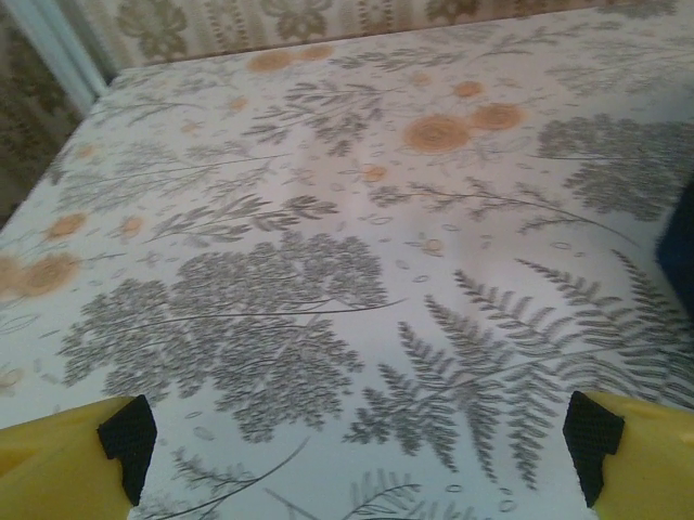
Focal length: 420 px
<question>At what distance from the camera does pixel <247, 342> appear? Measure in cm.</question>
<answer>18.7 centimetres</answer>
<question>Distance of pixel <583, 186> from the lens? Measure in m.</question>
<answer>0.220 metres</answer>
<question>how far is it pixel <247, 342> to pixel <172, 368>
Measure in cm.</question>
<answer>3.4 centimetres</answer>
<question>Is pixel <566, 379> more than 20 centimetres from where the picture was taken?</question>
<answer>No</answer>
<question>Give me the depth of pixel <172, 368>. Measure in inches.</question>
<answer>7.2 inches</answer>
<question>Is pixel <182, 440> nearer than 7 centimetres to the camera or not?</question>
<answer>No</answer>
